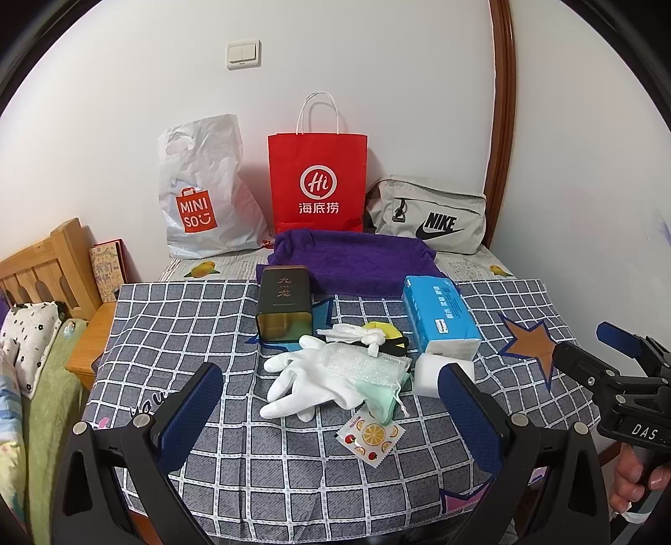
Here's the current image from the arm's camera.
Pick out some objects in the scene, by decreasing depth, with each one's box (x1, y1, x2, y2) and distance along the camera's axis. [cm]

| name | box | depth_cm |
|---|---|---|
| white nike bag | [367, 176, 486, 254] | 60.9 |
| red paper bag | [268, 92, 367, 234] | 56.4 |
| purple towel | [268, 229, 445, 298] | 56.1 |
| white plastic bag | [159, 114, 270, 259] | 48.5 |
| blue tissue pack | [402, 276, 481, 361] | 33.7 |
| white tissue roll | [413, 353, 474, 398] | 30.1 |
| green face mask | [356, 373, 410, 426] | 27.6 |
| white glove | [260, 336, 364, 422] | 26.0 |

